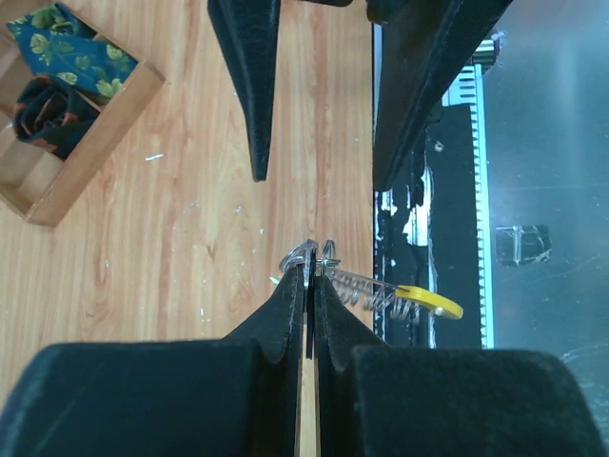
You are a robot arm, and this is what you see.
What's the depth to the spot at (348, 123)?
47.0 cm
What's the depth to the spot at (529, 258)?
41.2 cm
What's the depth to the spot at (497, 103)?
44.3 cm
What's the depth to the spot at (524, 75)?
44.2 cm
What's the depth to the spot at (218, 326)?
46.1 cm
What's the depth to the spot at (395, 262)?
43.8 cm
